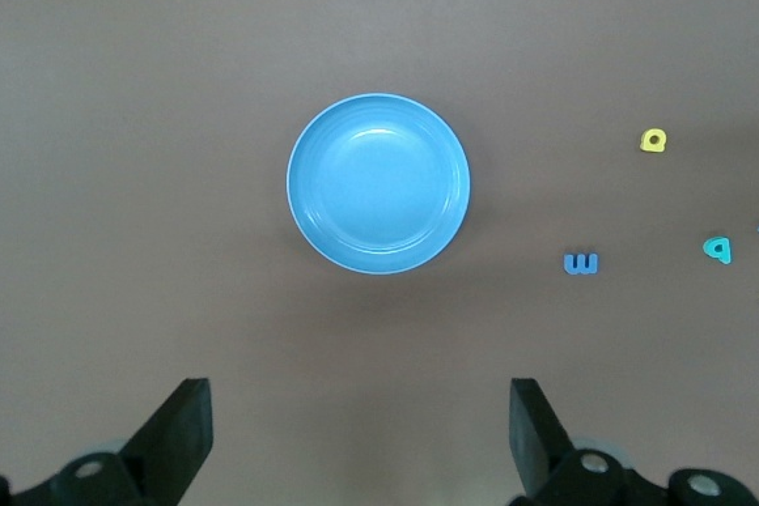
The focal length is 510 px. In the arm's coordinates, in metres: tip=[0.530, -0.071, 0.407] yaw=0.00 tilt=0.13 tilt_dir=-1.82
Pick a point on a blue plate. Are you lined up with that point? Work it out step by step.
Blue plate: pixel (380, 182)
Where the gripper would land: (395, 176)
Offset right in the image ≈ -0.018 m
Offset up in the image ≈ -0.006 m
Image right, in the arm's axes = (cos(yaw), sin(yaw)) = (cos(0.00), sin(0.00)) = (1.000, 0.000)
Image up, in the arm's axes = (-sin(yaw), cos(yaw)) = (0.000, 1.000)
Move = offset right × image right + offset up × image up = -0.018 × (1.000, 0.000) + (-0.006) × (0.000, 1.000) = (-0.018, -0.006) m
Target = tip + move = (0.530, -0.071) + (-0.018, -0.006) = (0.512, -0.077) m
Length of the move = √((-0.018)² + (-0.006)²) = 0.019 m
Lined up (within 0.02 m)? 0.019 < 0.02, so yes
